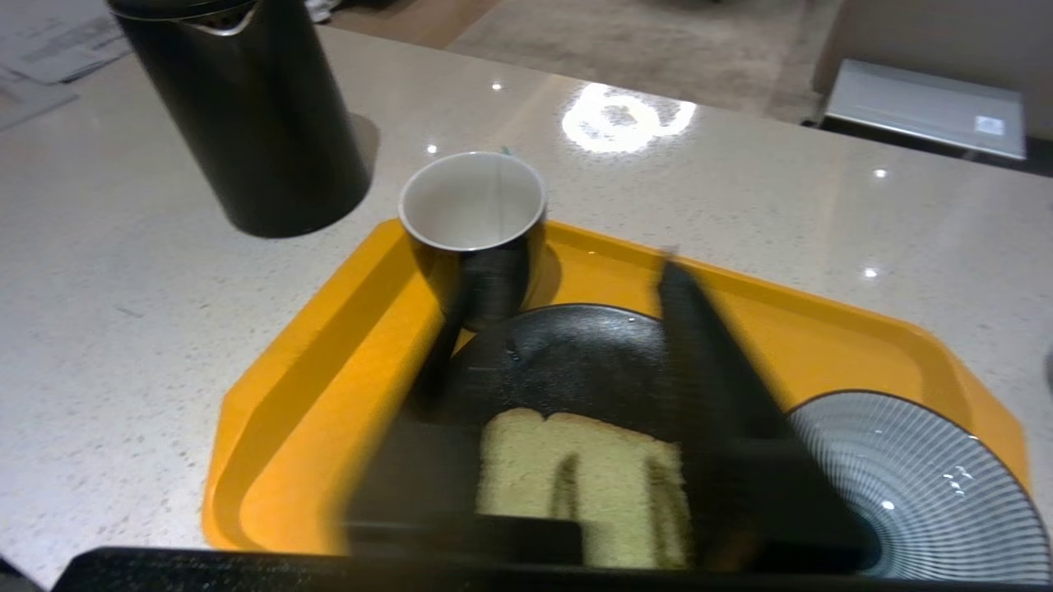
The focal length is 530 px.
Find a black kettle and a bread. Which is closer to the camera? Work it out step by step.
Black kettle: pixel (248, 116), depth: about 37.2 cm
Bread: pixel (576, 485), depth: about 28.0 cm
Compare the depths: 28.0 < 37.2
Closer: bread
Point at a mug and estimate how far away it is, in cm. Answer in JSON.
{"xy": [476, 230], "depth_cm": 37.1}
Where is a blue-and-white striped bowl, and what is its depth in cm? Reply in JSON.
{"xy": [921, 485], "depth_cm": 26.5}
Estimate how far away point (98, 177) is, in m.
0.520
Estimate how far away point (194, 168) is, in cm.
52.2
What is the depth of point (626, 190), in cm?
47.2
